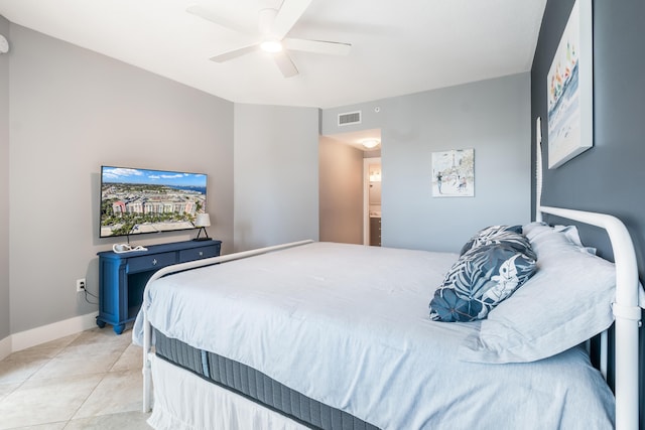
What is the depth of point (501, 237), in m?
1.50
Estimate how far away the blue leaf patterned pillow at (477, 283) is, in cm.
102.4
